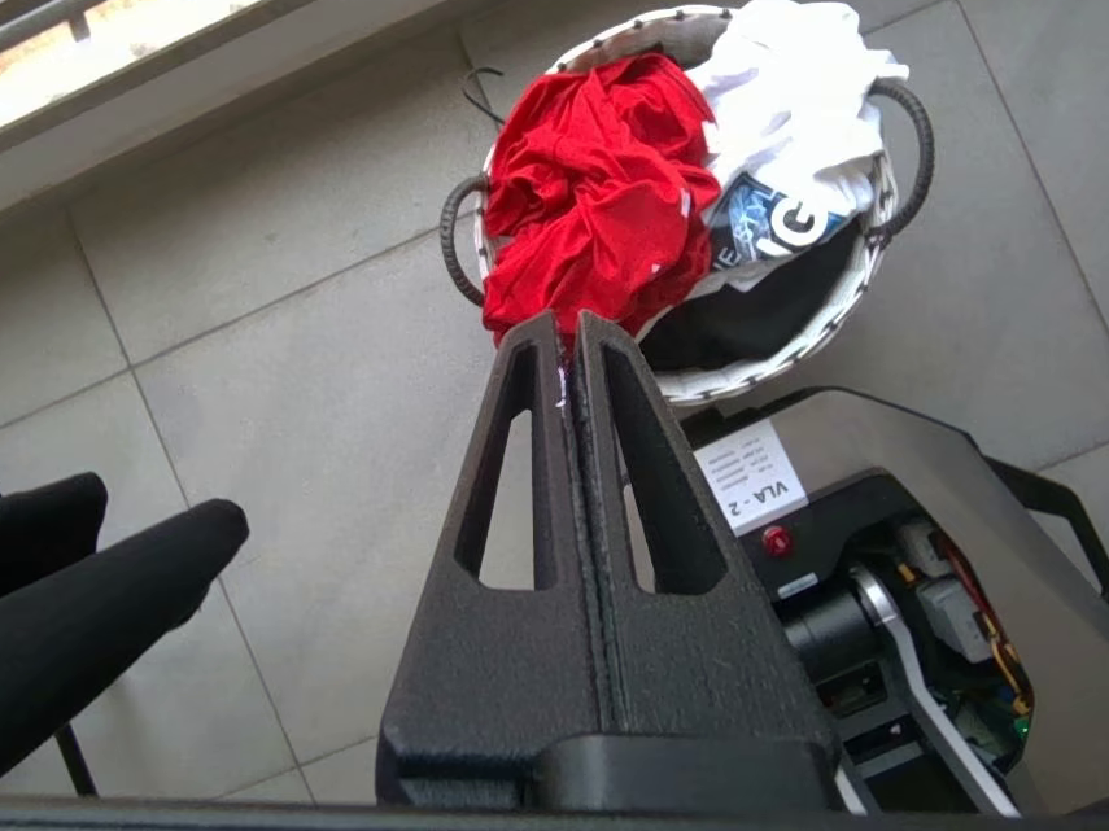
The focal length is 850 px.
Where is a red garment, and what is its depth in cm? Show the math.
Position in the image: (601, 184)
Edges: (487, 203), (718, 188)
Apparent span = √((718 − 487)² + (203 − 188)²) = 231 px
True span ≈ 21.1 cm
Distance = focal length × true span ÷ apparent span = 850 × 21.1 ÷ 231 = 77.6 cm
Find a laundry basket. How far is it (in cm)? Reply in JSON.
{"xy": [676, 31], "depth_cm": 82.4}
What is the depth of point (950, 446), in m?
0.853
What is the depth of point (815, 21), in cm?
77.5
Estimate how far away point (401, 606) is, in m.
1.225
